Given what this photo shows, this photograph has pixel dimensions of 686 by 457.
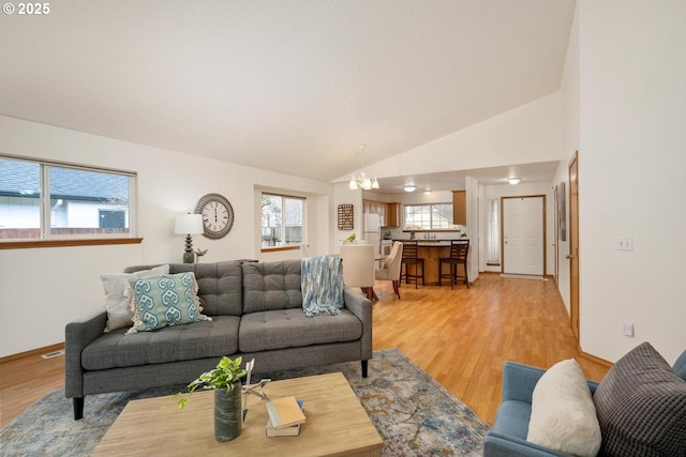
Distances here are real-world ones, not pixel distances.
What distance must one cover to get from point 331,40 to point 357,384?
117 inches

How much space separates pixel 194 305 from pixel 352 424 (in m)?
1.71

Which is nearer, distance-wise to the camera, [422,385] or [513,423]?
[513,423]

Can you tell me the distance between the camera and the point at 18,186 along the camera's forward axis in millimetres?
3170

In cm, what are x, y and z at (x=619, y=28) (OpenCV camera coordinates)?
(237, -172, 273)

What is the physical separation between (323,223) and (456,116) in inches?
146

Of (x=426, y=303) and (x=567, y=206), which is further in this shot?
(x=426, y=303)

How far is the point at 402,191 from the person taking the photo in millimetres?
8875

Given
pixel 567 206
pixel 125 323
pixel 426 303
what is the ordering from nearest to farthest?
pixel 125 323, pixel 567 206, pixel 426 303

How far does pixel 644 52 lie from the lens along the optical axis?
8.48 ft

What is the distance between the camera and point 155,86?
3023mm

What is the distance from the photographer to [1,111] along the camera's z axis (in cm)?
292

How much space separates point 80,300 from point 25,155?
156 centimetres

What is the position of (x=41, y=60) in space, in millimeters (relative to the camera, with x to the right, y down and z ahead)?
(-2347, -1309, 2467)

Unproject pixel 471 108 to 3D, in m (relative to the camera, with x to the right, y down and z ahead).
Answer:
(1.96, -1.84, 4.85)

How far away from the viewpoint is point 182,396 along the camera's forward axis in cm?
162

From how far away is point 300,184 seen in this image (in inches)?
260

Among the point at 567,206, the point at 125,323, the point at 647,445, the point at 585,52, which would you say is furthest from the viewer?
the point at 567,206

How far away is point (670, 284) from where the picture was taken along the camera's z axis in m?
2.48

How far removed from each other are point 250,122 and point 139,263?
2.23 metres

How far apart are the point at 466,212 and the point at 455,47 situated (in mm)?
4071

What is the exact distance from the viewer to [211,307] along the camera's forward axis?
9.11 feet
